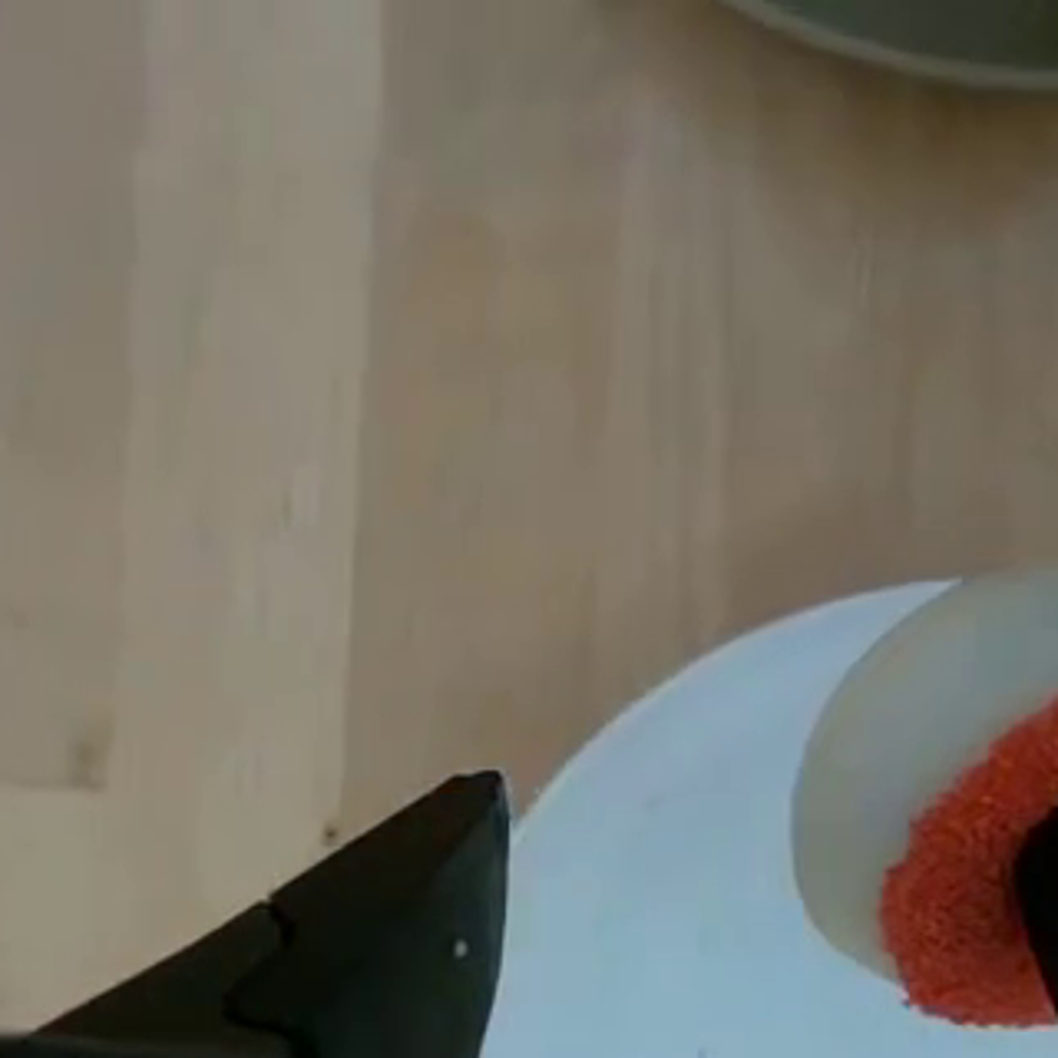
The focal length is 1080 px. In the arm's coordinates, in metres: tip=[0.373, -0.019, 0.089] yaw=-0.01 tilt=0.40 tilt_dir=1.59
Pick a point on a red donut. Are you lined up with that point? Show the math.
Red donut: at (996, 821)
Where the gripper would land: (717, 733)
Offset right in the image ≈ 0.023 m
Offset up in the image ≈ -0.002 m
Image right, in the arm's axes = (cos(yaw), sin(yaw)) = (cos(-0.01), sin(-0.01)) = (1.000, -0.010)
Image up, in the arm's axes = (-sin(yaw), cos(yaw)) = (0.010, 1.000)
Move = offset right · image right + offset up · image up = 0.023 · (1.000, -0.010) + (-0.002) · (0.010, 1.000) = (0.023, -0.002) m
Goal = tip + move = (0.373, -0.019) + (0.023, -0.002) = (0.396, -0.021) m
Distance to move = √(0.023² + (-0.002)²) = 0.023 m
Lined up (within 0.02 m)? 0.023 ≥ 0.02, so no
